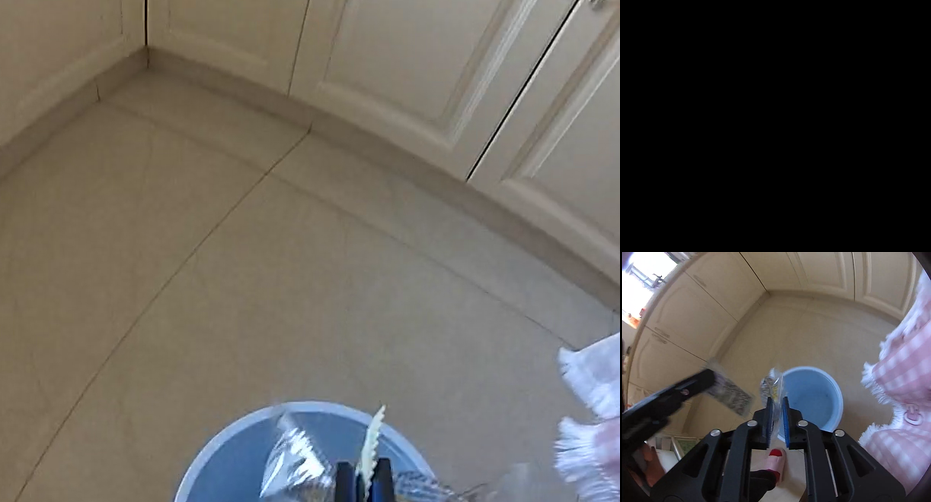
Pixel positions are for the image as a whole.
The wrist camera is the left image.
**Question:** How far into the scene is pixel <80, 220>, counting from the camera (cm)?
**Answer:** about 79.3 cm

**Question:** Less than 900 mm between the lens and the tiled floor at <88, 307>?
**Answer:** yes

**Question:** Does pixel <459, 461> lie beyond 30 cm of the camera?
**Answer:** yes

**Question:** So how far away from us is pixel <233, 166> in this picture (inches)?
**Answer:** about 36.3 in

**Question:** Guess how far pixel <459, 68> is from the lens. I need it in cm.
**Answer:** about 73.2 cm

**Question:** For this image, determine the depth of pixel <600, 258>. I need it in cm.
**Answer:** about 81.0 cm

